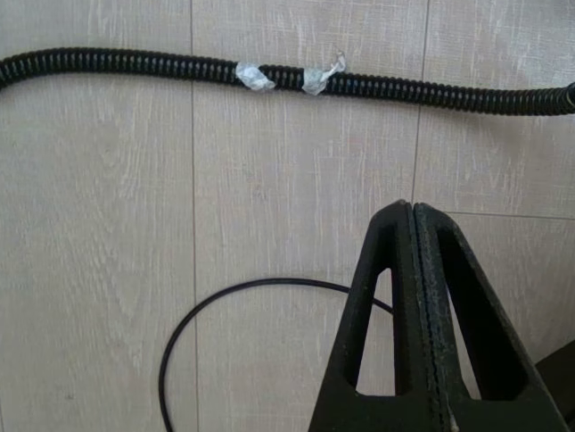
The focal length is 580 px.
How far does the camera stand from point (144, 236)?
1.856ft

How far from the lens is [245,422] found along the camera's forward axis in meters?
0.597

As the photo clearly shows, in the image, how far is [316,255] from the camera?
0.550 m

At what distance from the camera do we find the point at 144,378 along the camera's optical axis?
0.598 meters

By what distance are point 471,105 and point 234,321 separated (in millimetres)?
302

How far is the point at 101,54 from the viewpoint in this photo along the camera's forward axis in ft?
1.682

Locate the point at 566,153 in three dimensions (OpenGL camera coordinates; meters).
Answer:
(0.256, 0.058, -0.503)

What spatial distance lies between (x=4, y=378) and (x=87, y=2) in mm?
378

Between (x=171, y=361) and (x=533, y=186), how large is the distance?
1.290ft

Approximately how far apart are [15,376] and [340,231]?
0.365 meters

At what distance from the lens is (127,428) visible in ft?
2.016

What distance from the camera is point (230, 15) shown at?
1.694 feet

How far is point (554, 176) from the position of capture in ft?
1.665

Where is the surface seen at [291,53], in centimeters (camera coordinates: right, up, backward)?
(0.6, 14.2, -51.6)

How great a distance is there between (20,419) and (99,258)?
0.204m

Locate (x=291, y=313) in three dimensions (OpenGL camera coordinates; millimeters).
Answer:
(6, -96, -565)

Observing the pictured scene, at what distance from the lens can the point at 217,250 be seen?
1.837 feet

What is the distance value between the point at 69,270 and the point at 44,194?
75 millimetres
